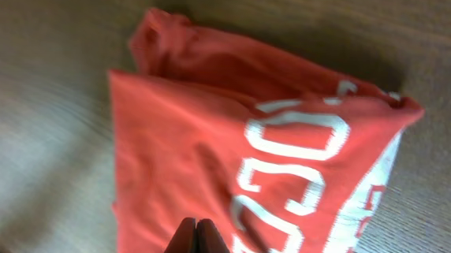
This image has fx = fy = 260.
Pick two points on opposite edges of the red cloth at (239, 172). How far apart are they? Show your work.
Actual size ≈ 20.8 cm
Endpoints: (114, 126), (368, 220)
Apparent size = √((368 − 114)² + (220 − 126)²) = 271 px
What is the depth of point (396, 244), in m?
0.19
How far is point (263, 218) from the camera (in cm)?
17.6
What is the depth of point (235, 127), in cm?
16.6
